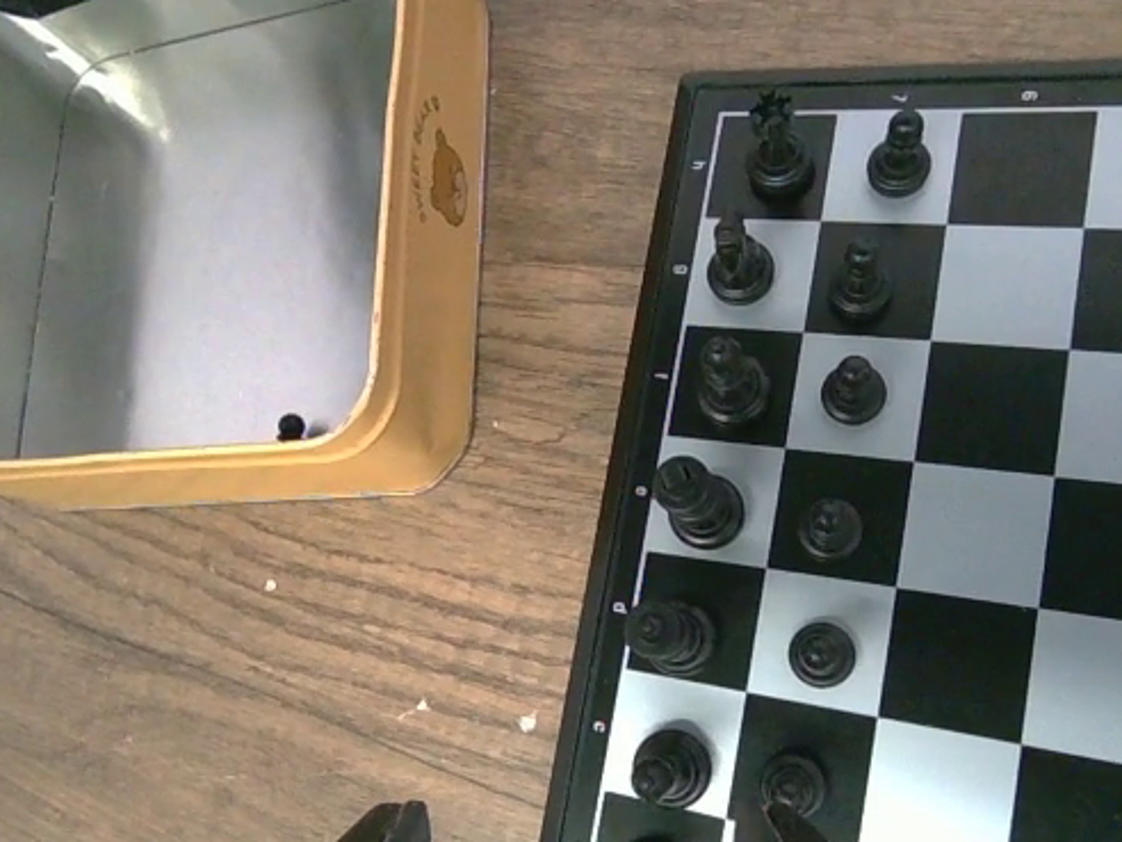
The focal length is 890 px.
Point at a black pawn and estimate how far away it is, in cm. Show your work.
Position in the image: (897, 160)
Edges: (898, 112), (898, 197)
Size in the image = 197 - 112 = 85 px
True size ≈ 2.2 cm
Distance from the camera = focal length × true size / size in the image = 890 × 2.2 / 85 = 23.0 cm
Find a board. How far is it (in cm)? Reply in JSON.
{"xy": [1054, 742], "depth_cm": 20.0}
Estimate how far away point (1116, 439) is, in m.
0.21
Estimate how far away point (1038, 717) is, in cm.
20.1
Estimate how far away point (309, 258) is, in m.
0.31
